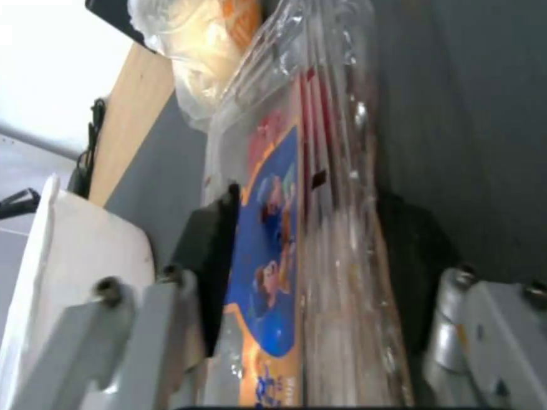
So how far away from us is the surface at [122, 86] in this picture (cm)? Number only.
Answer:
60.3
So how far away from us is the surface at [335, 87] in this picture (cm)? Number only.
Answer:
12.8
So how far away from us is the surface at [409, 294] in this picture (cm)? Number only.
Answer:
9.3
So how far away from us is the surface at [147, 272] in this picture (cm)? Number only.
Answer:
28.3
So how far away from us is the surface at [196, 101] in this picture (cm)? Number only.
Answer:
22.2
So how far away from us is the surface at [81, 329] in this picture (cm)? Number only.
Answer:
6.8
